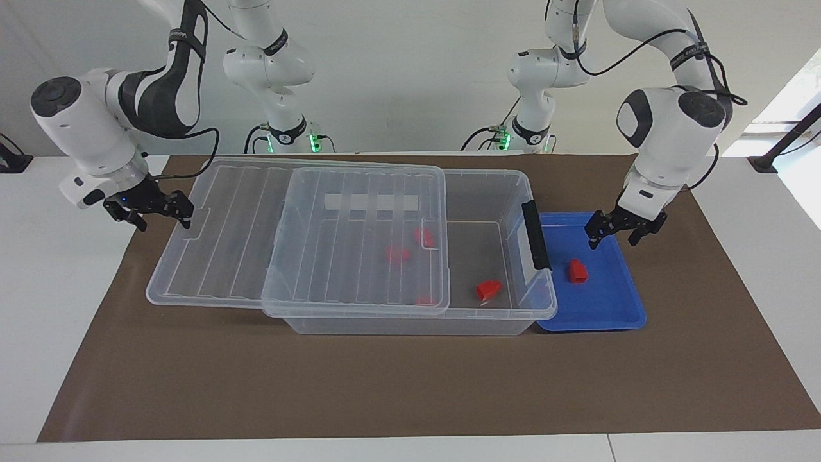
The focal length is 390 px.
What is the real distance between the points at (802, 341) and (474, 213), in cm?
82.5
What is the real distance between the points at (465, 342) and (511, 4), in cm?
128.4
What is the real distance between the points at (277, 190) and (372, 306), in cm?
37.9
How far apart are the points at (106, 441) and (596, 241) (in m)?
1.06
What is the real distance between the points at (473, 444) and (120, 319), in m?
0.84
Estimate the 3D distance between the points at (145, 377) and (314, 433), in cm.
38.9
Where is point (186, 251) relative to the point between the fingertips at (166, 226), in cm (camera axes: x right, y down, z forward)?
6.6, 5.3, -3.8
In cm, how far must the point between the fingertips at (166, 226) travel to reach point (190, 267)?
12.9
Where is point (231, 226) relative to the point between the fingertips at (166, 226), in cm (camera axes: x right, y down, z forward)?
13.7, 0.0, 0.6
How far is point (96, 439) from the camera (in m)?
0.77
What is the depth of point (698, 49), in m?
0.70
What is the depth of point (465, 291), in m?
0.97
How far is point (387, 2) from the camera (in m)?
1.47
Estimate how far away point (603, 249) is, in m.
1.04
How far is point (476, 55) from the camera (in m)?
1.65
